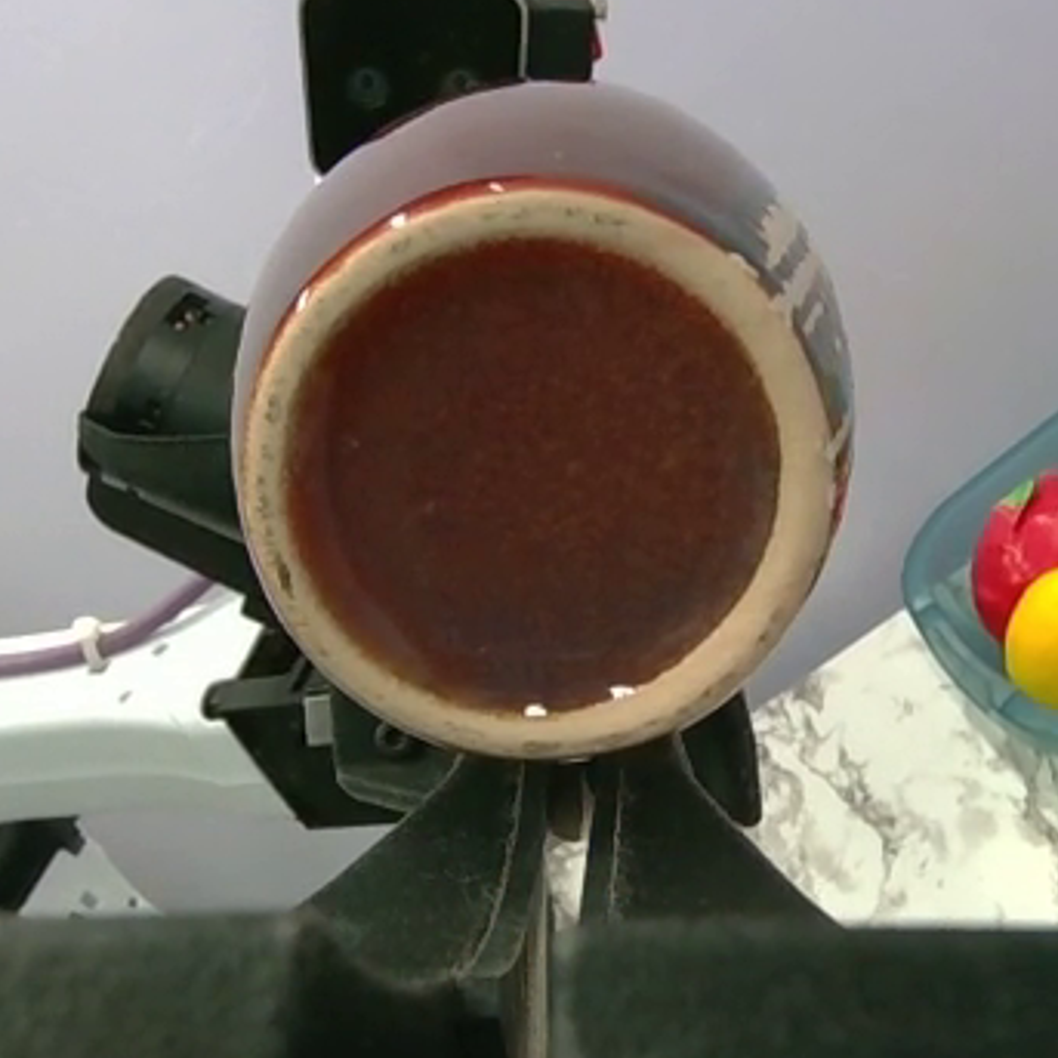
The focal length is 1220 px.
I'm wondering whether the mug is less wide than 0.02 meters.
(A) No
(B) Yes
(A) No
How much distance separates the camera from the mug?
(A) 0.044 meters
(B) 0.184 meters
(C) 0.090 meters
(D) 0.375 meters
(C) 0.090 meters
